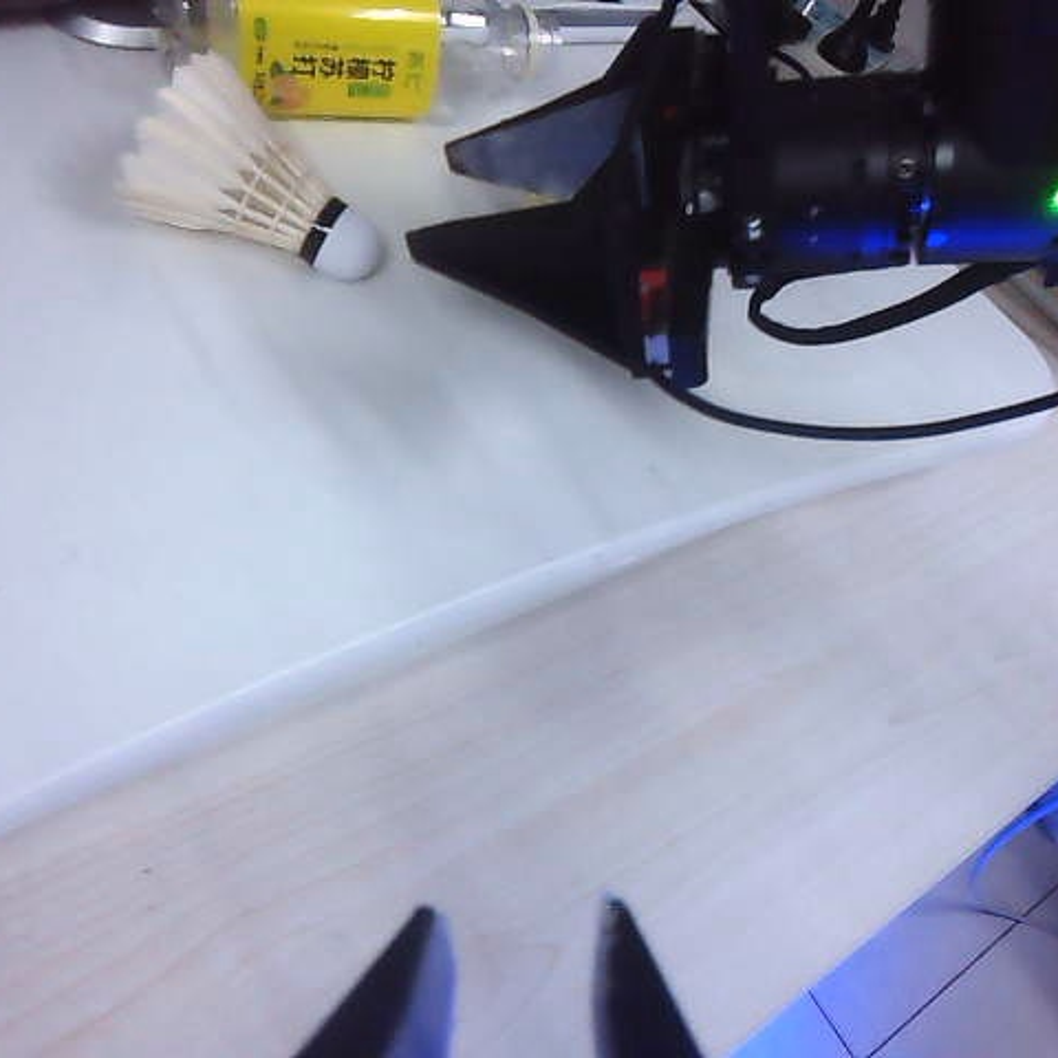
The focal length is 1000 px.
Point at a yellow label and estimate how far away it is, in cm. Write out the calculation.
Location: (320, 56)
Edges: (241, 59), (437, 59)
Size in the image = 437 - 241 = 196 px
True size ≈ 8.0 cm
Depth = focal length · true size / size in the image = 1000 · 8.0 / 196 = 40.8 cm
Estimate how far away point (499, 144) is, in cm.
34.7
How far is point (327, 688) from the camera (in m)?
0.30
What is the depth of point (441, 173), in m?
0.45
